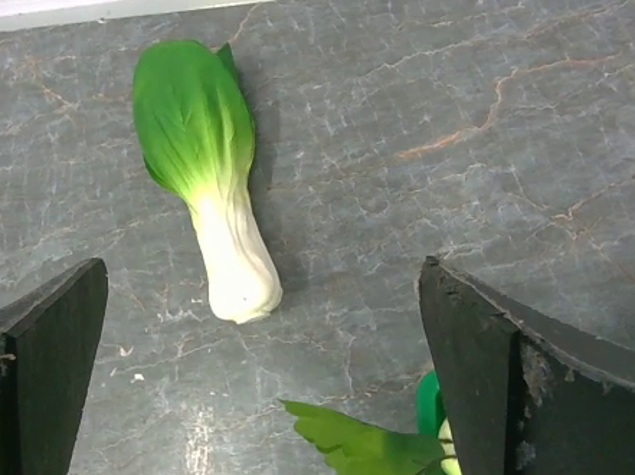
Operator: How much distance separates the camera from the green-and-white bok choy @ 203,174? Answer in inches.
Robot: About 16.7in.
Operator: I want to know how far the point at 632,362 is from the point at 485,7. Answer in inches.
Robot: About 18.4in, straight-line.
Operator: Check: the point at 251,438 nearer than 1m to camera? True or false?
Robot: True
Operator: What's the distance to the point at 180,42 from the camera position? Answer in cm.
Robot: Approximately 44.4cm.
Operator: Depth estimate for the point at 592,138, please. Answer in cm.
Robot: Around 44.6cm.
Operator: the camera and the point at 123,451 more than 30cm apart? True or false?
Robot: True
